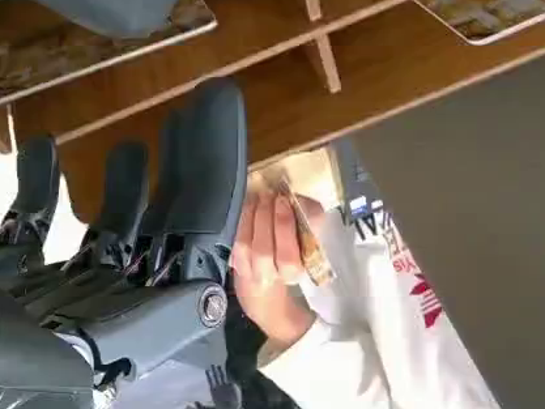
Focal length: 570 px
deeper of the spot at (x=512, y=207) and the card near (x=69, y=54) - the spot at (x=512, y=207)
the spot at (x=416, y=228) depth - 34.4 cm
depth of the spot at (x=497, y=367) - 28.9 cm
the spot at (x=256, y=388) depth value - 204.5 cm
farther of the spot at (x=5, y=182) and the spot at (x=346, y=47) - the spot at (x=5, y=182)
